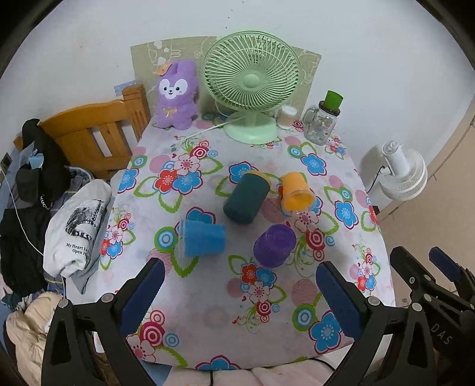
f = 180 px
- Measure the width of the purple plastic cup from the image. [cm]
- 6.0 cm.
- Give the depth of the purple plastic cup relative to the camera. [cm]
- 28.2 cm.
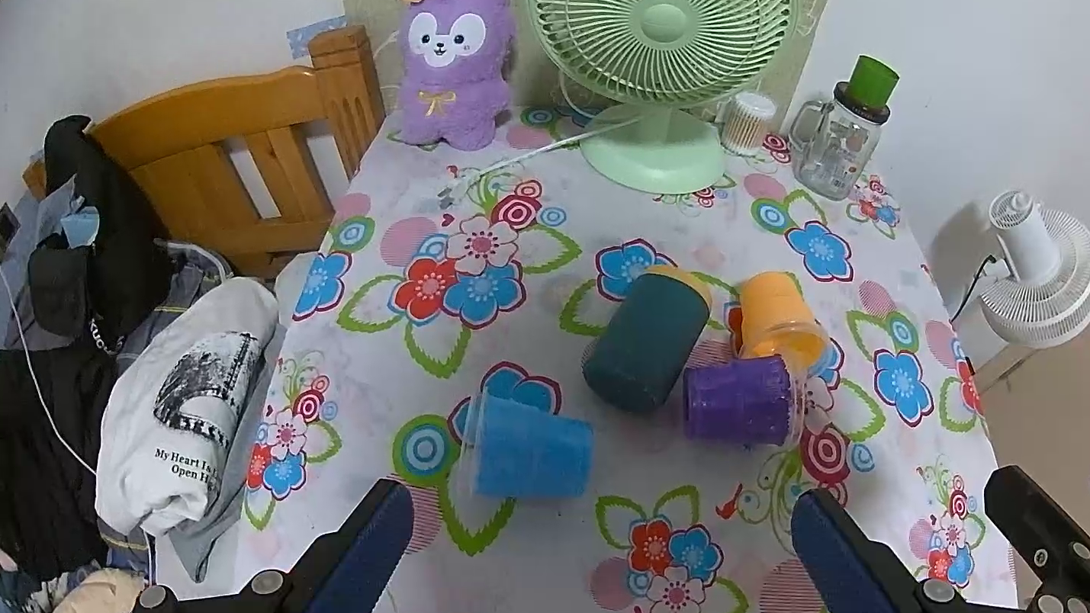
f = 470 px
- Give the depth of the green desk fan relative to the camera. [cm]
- 28.8 cm.
